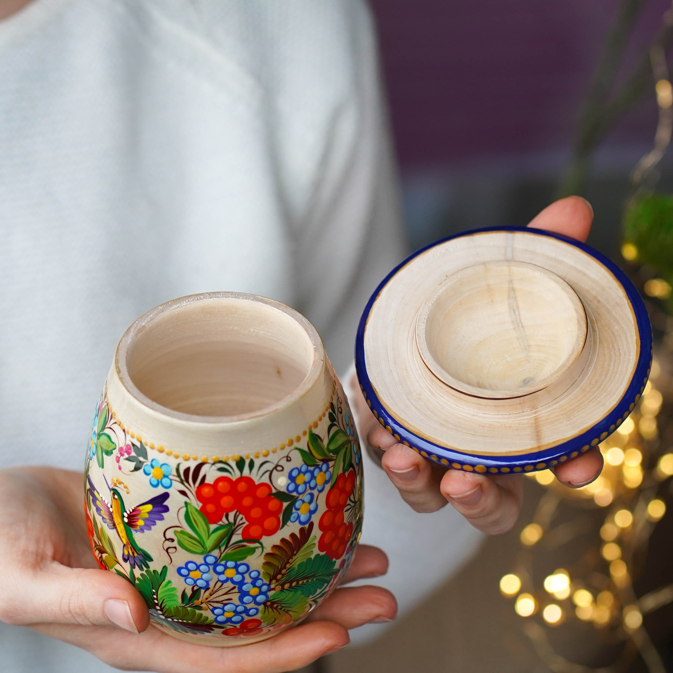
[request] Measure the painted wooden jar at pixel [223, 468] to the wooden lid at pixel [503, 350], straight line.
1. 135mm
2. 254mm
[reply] 1
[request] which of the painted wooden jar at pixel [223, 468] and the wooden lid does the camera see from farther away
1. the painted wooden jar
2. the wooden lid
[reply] 2
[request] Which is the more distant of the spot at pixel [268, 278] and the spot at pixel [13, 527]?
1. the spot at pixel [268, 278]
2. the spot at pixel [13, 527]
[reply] 1
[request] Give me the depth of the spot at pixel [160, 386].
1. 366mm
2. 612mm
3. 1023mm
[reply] 1
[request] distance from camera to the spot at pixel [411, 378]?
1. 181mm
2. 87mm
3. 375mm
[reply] 3
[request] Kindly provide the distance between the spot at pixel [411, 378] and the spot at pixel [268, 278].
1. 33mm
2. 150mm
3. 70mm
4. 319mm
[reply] 2
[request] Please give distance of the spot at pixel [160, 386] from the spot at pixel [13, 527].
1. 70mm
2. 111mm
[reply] 1
